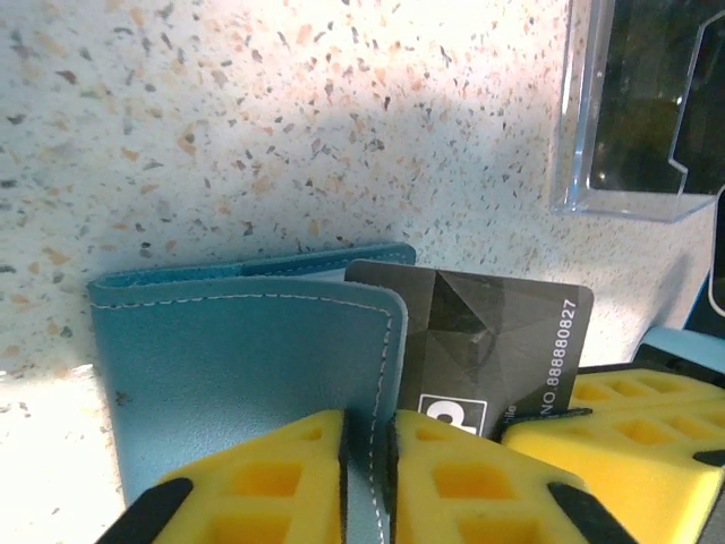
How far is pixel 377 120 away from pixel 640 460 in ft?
0.332

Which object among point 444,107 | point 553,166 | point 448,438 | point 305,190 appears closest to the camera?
point 448,438

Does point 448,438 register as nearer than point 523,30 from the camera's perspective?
Yes

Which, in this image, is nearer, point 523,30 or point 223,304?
point 223,304

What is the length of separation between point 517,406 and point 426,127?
8.6 centimetres

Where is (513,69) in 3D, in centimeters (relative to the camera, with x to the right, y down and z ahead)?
(5.4, -7.1, 15.5)

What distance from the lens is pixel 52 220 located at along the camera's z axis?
0.082 m

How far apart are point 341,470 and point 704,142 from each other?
190mm

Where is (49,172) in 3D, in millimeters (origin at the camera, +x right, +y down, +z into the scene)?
(-57, -18, 80)

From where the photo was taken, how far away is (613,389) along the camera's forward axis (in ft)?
0.393

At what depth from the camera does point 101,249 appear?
90 mm

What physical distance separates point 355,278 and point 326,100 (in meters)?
0.047

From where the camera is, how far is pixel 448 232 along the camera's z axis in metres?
0.163

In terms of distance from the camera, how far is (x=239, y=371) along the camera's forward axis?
3.61 inches

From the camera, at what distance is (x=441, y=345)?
97 millimetres

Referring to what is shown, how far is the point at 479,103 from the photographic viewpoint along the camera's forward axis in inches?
5.90

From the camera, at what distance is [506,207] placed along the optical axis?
7.19 inches

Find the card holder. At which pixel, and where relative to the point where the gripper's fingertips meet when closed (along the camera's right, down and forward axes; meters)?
(249, 363), offset (-0.025, -0.015, -0.002)
